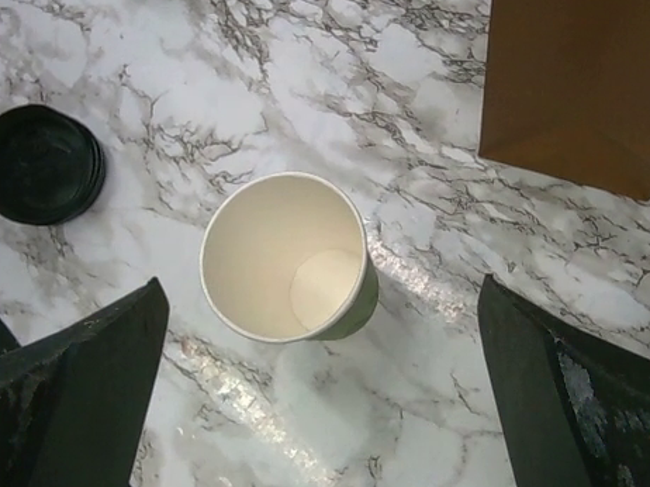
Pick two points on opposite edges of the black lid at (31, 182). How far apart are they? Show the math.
Actual span: about 9.1 cm
Edges: (13, 220), (65, 116)
Apparent span = sqrt((65 - 13)^2 + (220 - 116)^2) = 116 px
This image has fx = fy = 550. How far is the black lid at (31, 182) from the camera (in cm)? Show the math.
Depth = focal length * actual span / apparent span = 550 * 9.1 / 116 = 43.1 cm
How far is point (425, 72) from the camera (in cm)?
41.3
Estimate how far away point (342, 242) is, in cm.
37.3
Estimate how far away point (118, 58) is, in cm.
49.0
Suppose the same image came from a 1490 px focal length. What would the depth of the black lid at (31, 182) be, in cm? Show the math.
Depth = focal length * actual span / apparent span = 1490 * 9.1 / 116 = 116.9 cm
